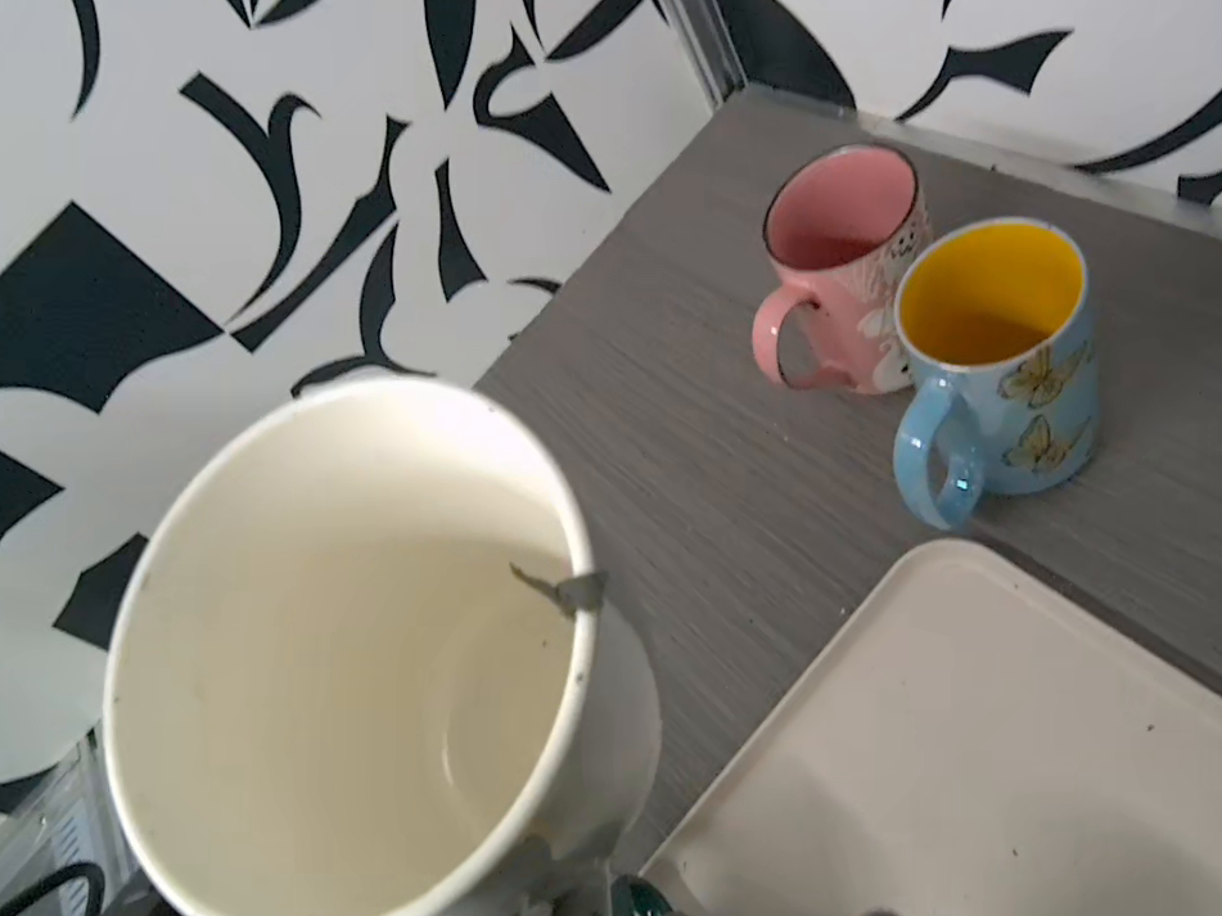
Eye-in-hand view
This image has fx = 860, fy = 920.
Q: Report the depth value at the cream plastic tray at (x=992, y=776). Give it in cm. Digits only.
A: 40.8
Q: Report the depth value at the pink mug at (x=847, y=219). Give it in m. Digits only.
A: 0.512
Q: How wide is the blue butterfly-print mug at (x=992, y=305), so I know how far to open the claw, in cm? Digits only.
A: 8.4
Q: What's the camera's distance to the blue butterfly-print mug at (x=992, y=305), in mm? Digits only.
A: 444
